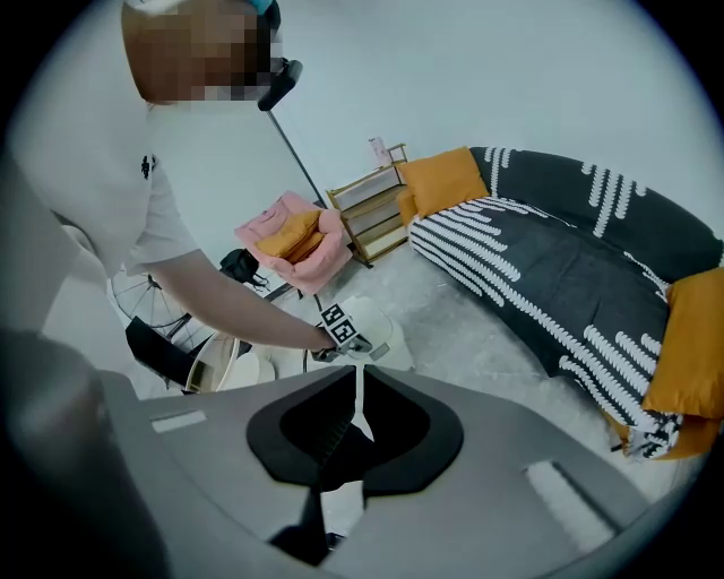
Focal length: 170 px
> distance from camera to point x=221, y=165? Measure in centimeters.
112.3
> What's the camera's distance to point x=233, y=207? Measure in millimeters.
1370
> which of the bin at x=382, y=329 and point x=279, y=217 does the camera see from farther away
point x=279, y=217
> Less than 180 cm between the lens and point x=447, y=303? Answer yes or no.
Yes
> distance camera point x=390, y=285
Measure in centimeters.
125.5
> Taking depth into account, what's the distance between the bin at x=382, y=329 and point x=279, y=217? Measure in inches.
52.3
